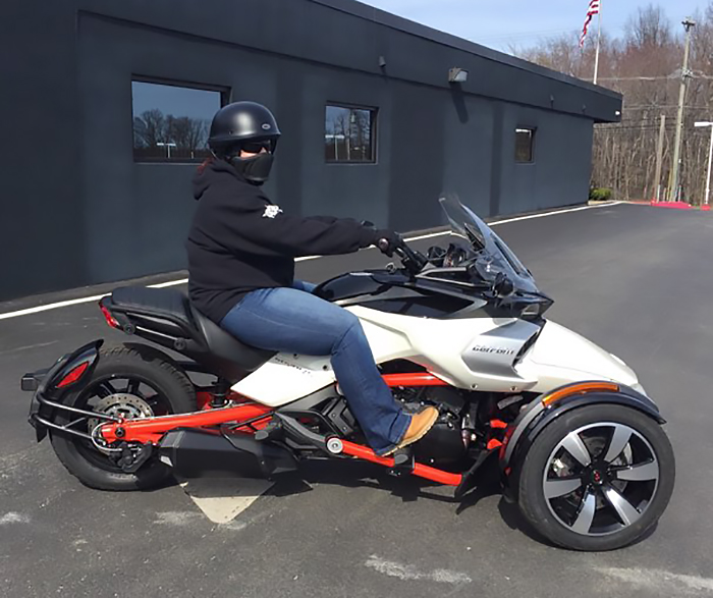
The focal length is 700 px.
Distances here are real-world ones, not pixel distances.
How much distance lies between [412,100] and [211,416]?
44.7 ft

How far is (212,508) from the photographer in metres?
3.46

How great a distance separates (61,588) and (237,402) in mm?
1096

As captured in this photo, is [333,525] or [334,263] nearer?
[333,525]

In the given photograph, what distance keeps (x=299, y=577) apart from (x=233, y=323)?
3.67 ft

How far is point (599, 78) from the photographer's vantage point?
1844 inches

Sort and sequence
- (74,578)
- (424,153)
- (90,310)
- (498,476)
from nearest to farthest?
1. (74,578)
2. (498,476)
3. (90,310)
4. (424,153)

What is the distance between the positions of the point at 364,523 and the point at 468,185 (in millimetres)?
15956

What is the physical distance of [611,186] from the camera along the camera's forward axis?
40469 mm

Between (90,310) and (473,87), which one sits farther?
(473,87)

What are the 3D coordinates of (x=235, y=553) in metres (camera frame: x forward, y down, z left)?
(3.05, 1.11, 0.53)

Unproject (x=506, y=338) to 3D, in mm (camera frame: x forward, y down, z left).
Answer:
(3129, 177, -670)

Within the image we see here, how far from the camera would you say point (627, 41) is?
51562 mm

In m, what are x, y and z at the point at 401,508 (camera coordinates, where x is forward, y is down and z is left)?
(3.47, 1.04, -0.22)

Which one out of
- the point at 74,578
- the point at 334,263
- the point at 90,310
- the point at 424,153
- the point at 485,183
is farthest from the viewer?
the point at 485,183

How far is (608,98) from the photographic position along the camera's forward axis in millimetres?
27391

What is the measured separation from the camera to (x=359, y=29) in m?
13.7

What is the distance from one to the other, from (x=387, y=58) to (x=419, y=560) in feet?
43.2

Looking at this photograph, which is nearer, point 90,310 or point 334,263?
point 90,310

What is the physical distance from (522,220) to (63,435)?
17.4 metres

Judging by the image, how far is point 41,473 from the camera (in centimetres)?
378

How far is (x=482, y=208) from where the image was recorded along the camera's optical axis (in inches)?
766

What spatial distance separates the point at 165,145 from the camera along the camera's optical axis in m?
10.1
